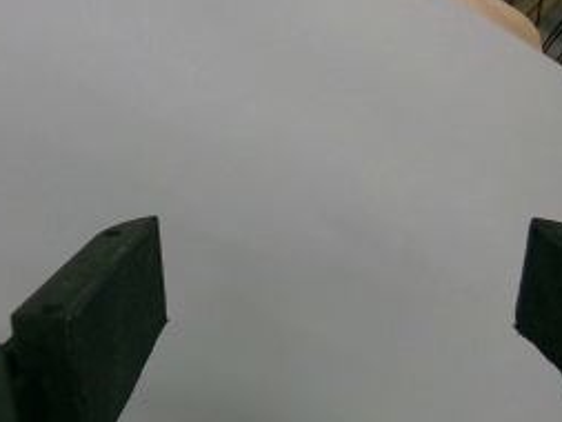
Quick sanity check: the spot at (x=318, y=356) more than 22 cm out from the camera? Write 1 for yes and 0 for no. Answer: 0
Is the spot at (x=209, y=45) more remote from the camera than the spot at (x=152, y=103)? Write 1 for yes and 0 for no. Answer: 1
What's the camera depth reading for the spot at (x=212, y=47)? Answer: 21.9 cm
Find the distance between the spot at (x=83, y=134) and the camera. Answer: 17.2 cm
Does the spot at (x=436, y=47) or the spot at (x=292, y=403) sit farther from the camera? Answer: the spot at (x=436, y=47)
